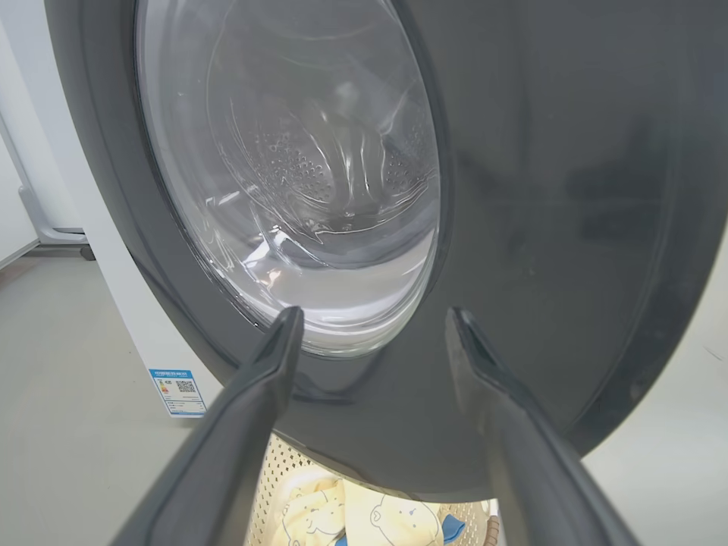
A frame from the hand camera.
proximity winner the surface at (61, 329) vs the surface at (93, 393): The surface at (93, 393).
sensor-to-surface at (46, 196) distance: 108.4cm.
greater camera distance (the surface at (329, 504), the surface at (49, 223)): The surface at (49, 223).
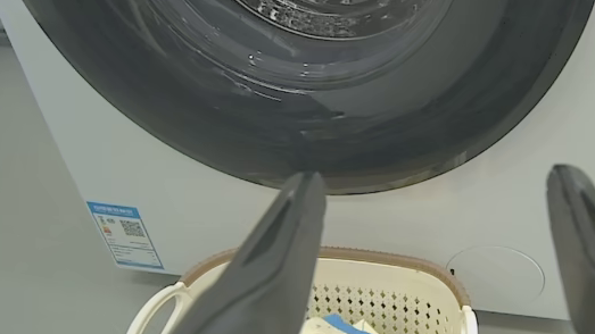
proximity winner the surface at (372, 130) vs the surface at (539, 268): The surface at (372, 130).
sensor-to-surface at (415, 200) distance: 56.7cm.
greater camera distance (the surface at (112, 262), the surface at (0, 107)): The surface at (0, 107).
